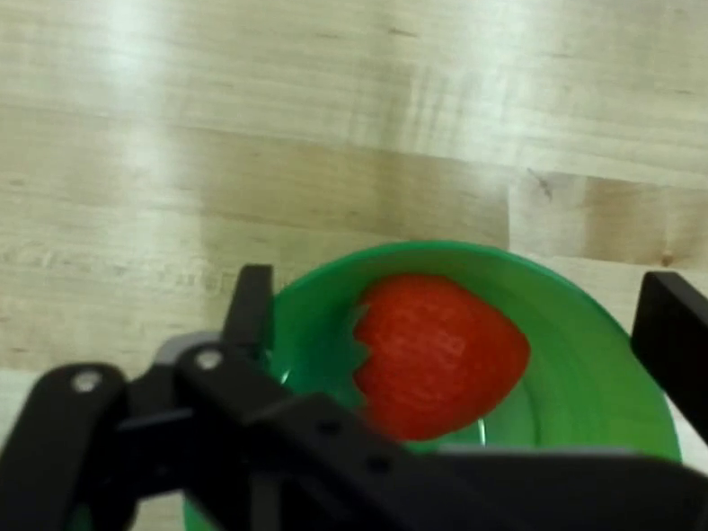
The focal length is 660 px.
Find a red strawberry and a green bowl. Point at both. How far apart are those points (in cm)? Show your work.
Red strawberry: pixel (443, 367), depth: about 18.0 cm
Green bowl: pixel (587, 402), depth: about 19.2 cm
Gap in the image plane: about 4.6 cm
Depth gap = 19.2 - 18.0 = 1.2 cm
Distance = sqrt(gap in the image plane^2 + depth gap^2) = sqrt(4.6^2 + 1.2^2) = 4.8 cm
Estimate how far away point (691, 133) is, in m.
0.206
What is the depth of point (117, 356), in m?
0.203
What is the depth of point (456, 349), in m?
0.180
